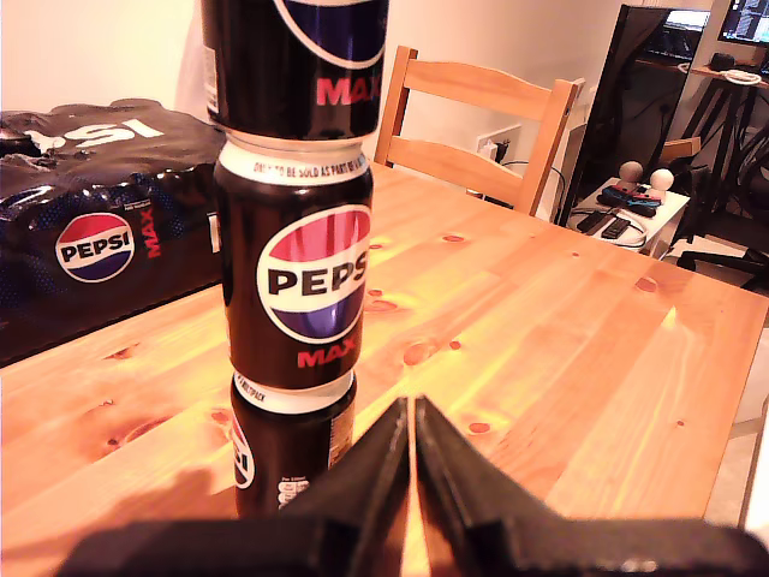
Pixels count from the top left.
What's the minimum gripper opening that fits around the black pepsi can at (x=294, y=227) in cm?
approximately 6.1 centimeters

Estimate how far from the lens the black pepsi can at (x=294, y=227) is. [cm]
approximately 20.3 centimeters

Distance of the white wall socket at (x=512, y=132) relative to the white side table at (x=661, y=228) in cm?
approximately 59.0 centimeters

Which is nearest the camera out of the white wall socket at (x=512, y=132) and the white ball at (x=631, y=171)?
the white wall socket

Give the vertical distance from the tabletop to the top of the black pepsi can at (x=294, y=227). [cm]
approximately 22.5 centimeters

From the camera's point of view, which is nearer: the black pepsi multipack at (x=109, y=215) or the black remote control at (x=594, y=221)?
the black pepsi multipack

